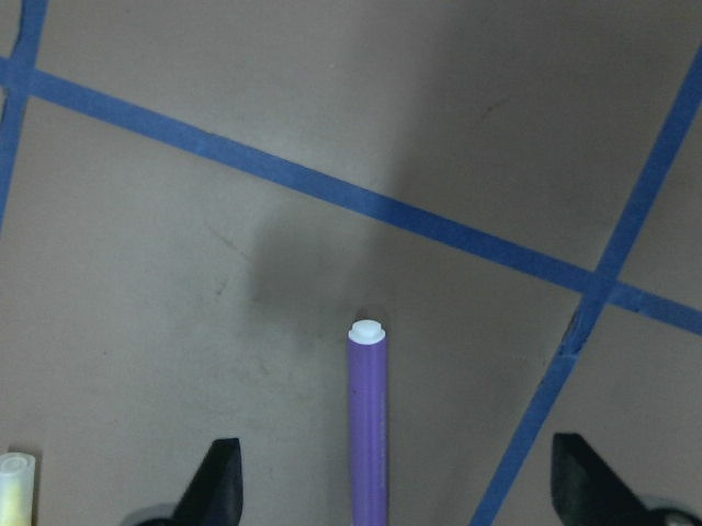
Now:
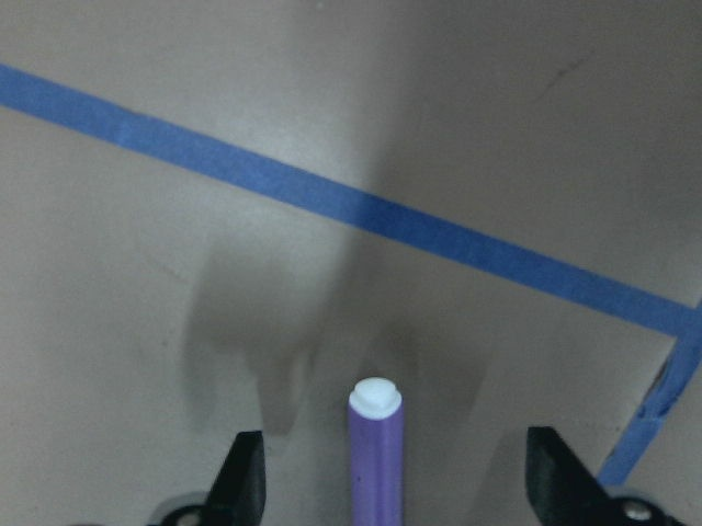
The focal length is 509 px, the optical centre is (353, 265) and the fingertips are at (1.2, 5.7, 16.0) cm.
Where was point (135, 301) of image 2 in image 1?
[200, 262]
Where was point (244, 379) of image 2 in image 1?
[279, 319]
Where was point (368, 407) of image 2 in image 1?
[361, 338]
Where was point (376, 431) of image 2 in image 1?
[367, 355]
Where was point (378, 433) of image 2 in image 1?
[369, 357]
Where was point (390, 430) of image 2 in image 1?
[377, 355]
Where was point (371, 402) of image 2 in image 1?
[363, 335]
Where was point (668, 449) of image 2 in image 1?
[582, 381]
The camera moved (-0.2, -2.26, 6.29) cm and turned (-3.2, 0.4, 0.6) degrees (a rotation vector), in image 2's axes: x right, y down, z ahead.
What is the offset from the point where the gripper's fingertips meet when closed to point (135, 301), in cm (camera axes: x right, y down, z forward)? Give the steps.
Match in image 1: (200, 262)
Lens distortion: small
With the camera's turn undone = (200, 262) rotated by (3.2, -0.4, -0.6) degrees = (196, 235)
Disparity in y = 235 - 301 = -66 px
Pixels from centre = 235 - 265 = -30 px
Depth = (focal length * move down - pixels from centre * move ahead) / disparity = (509 * (-2.26) - (-30) * 6.29) / (-66) = (-1150.34 - (-188.7)) / (-66) = -961.64 / (-66) = 14.6 cm
Right of the camera = (x - centre x) * depth / focal length = (135 - 353) * 14.6 / 509 = -6.3 cm
Down from the camera = (y - centre y) * depth / focal length = (301 - 265) * 14.6 / 509 = 1.0 cm
Offset = (right, down, depth) - fingertips = (-6.3, 1.0, 14.6) - (1.2, 5.7, 16.0) = (-7.5, -4.7, -1.4) cm
Is that point where the fingertips would close? no
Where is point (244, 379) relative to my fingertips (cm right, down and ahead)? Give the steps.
Match in image 1: (279, 319)
Lens distortion: small
With the camera's turn undone = (279, 319) rotated by (3.2, -0.4, -0.6) degrees = (276, 291)
Disparity in y = 291 - 379 = -88 px
Pixels from centre = 291 - 265 = 26 px
Depth = (focal length * move down - pixels from centre * move ahead) / disparity = (509 * (-2.26) - 26 * 6.29) / (-88) = (-1150.34 - 163.54) / (-88) = -1313.88 / (-88) = 14.9 cm
Right of the camera = (x - centre x) * depth / focal length = (244 - 353) * 14.9 / 509 = -3.2 cm
Down from the camera = (y - centre y) * depth / focal length = (379 - 265) * 14.9 / 509 = 3.3 cm
Offset = (right, down, depth) - fingertips = (-3.2, 3.3, 14.9) - (1.2, 5.7, 16.0) = (-4.4, -2.4, -1.1) cm
Is that point where the fingertips would close? no
